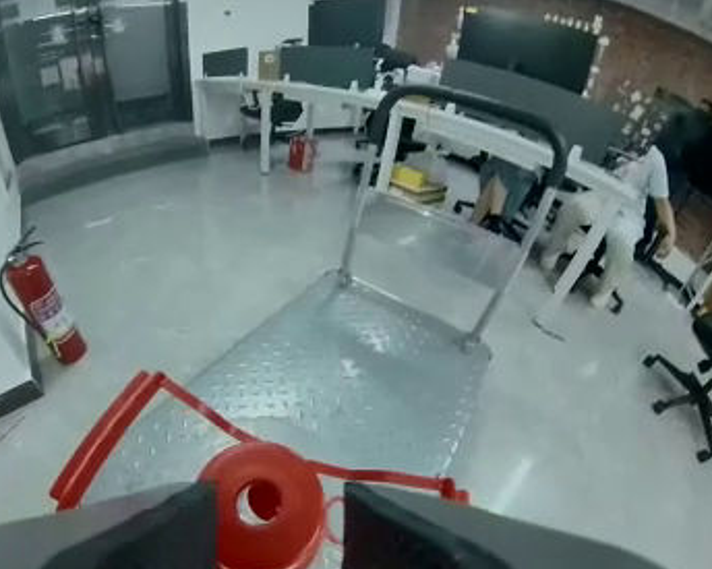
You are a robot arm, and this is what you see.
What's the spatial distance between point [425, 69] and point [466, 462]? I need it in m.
1.70
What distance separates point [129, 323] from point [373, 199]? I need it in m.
0.97
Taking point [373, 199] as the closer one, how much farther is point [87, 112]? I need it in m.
1.07
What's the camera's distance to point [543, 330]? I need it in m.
1.51
